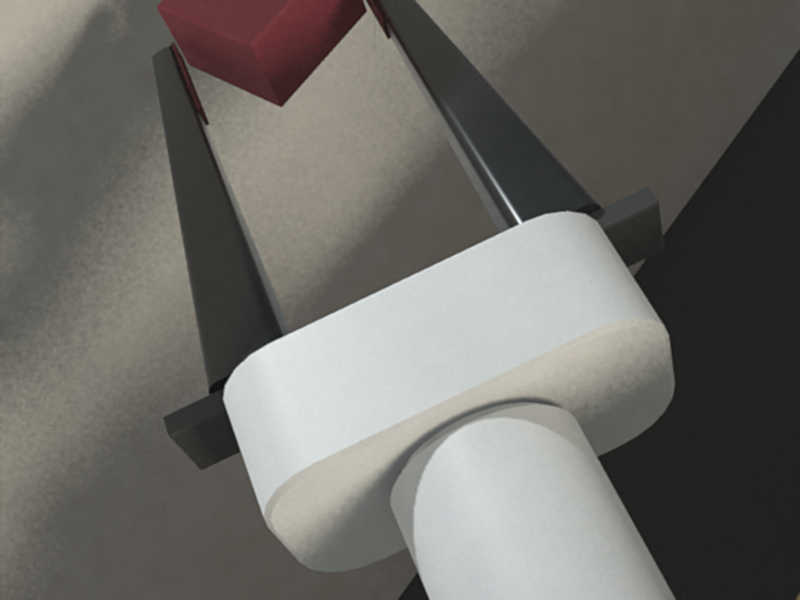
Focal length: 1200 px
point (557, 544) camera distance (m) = 0.218
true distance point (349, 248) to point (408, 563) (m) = 0.646
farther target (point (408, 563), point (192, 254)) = point (408, 563)
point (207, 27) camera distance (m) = 0.330
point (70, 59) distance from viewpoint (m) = 0.380
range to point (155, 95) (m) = 0.429
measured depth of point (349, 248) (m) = 0.657
